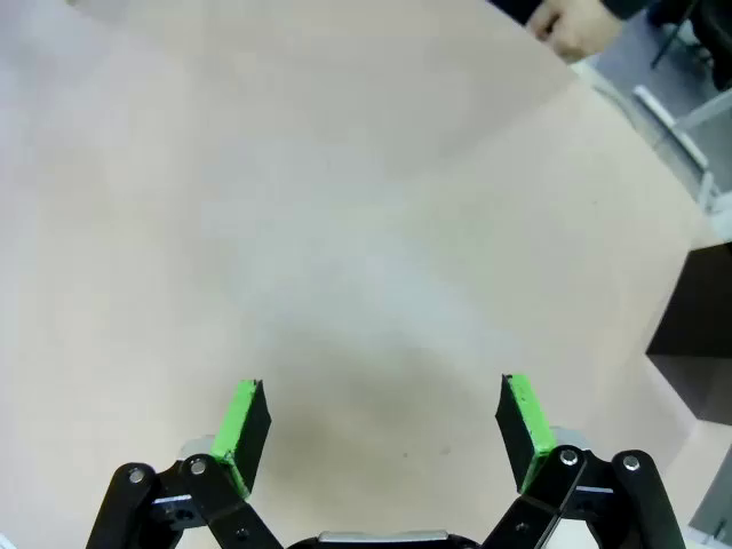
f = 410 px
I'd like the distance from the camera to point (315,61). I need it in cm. About 26.1 centimetres.
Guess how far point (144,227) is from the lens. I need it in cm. About 23.7 centimetres.
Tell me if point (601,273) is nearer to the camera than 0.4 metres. Yes.
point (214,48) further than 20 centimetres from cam Yes.
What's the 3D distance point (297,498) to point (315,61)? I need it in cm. About 29.0 centimetres.
